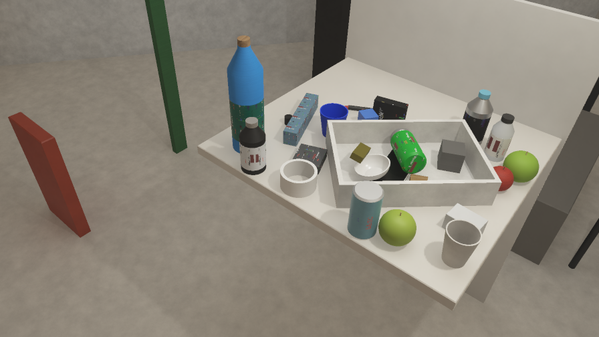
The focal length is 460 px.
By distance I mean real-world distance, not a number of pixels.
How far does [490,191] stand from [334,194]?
1.201 feet

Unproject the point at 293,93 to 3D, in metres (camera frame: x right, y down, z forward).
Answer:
(-0.018, -0.243, 1.480)

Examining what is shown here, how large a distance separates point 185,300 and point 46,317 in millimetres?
519

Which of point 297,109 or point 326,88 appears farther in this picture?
point 326,88

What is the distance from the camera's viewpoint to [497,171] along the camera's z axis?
1.122m

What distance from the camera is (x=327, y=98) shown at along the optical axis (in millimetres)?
1461

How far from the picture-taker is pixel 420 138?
1279mm

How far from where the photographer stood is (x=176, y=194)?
7.495 ft

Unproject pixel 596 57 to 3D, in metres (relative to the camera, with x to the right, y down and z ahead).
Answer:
(0.762, -0.285, 1.174)

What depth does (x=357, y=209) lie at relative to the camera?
961 millimetres

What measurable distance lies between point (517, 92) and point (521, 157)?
0.995ft

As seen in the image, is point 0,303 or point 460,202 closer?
point 460,202

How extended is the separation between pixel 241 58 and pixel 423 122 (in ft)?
1.710

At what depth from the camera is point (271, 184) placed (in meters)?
1.143

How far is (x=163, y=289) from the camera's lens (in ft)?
6.094

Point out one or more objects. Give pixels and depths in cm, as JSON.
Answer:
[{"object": "cup", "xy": [462, 235], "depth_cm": 96.7}, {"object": "box", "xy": [311, 155], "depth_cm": 119.5}, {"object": "bottle", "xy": [253, 148], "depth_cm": 111.1}]

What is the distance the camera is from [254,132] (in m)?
1.100

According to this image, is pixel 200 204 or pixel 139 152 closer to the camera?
pixel 200 204
